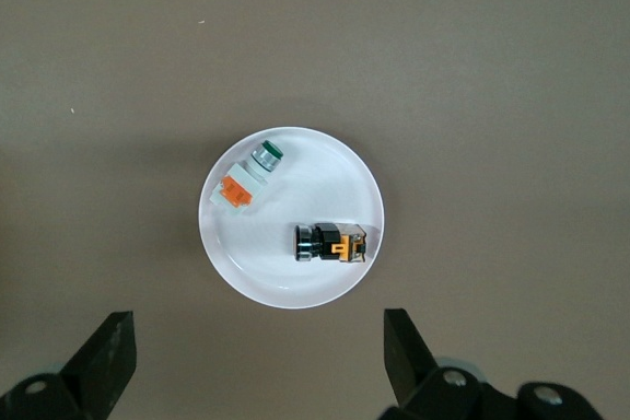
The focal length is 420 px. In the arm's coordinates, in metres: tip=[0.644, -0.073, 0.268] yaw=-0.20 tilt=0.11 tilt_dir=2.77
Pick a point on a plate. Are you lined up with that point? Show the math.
Plate: at (322, 183)
Spot straight below the gripper: (303, 196)
Offset right in the picture ≈ 0.019 m
Offset up in the picture ≈ 0.014 m
Picture right, in the arm's axes = (cos(yaw), sin(yaw)) = (cos(-0.20), sin(-0.20)) = (0.980, -0.199)
Picture up, in the arm's axes = (-sin(yaw), cos(yaw)) = (0.199, 0.980)
Move = offset right × picture right + offset up × picture up = 0.019 × (0.980, -0.199) + 0.014 × (0.199, 0.980) = (0.021, 0.010) m
Goal = tip + move = (0.644, -0.073) + (0.021, 0.010) = (0.665, -0.063) m
Distance to move = √(0.021² + 0.010²) = 0.023 m
Lined up (within 0.02 m)? 0.023 ≥ 0.02, so no
